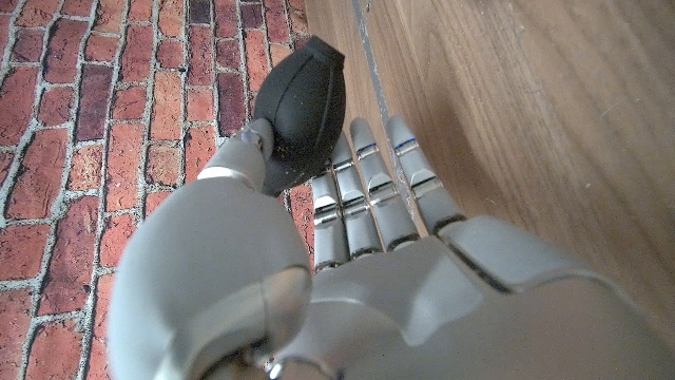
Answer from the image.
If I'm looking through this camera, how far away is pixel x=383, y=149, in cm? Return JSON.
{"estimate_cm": 31}
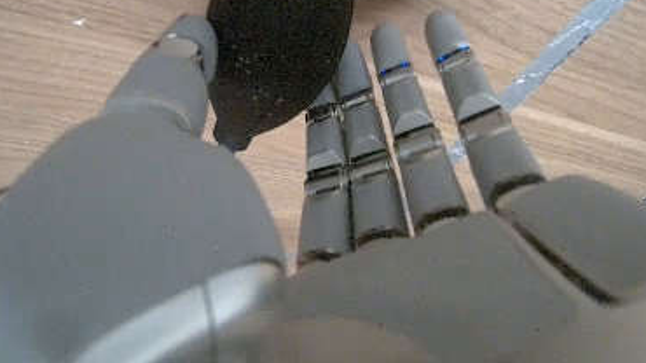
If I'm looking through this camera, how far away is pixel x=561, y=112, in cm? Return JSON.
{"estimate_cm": 25}
